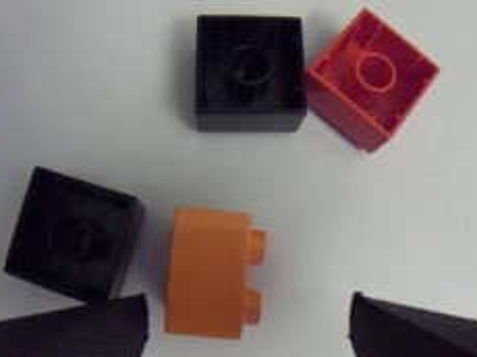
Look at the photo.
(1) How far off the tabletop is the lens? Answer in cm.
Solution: ~14.6 cm
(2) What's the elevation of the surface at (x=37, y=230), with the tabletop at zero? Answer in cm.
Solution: ~1.9 cm
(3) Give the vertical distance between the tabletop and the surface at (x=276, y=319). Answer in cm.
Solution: ~0.0 cm
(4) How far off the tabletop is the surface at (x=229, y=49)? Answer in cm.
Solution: ~1.8 cm
